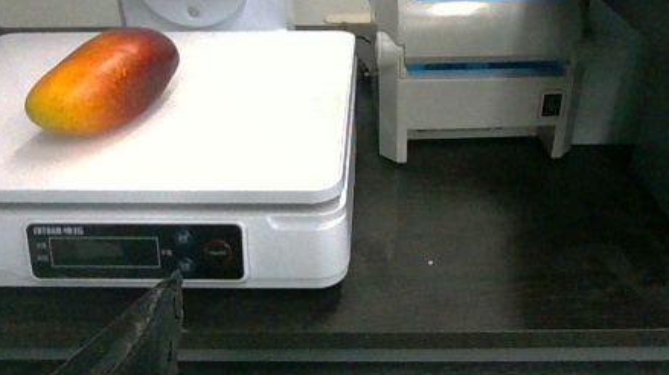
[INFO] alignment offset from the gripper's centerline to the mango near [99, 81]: 18.5 centimetres left; 8.5 centimetres down
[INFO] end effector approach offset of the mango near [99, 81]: 28.6 centimetres
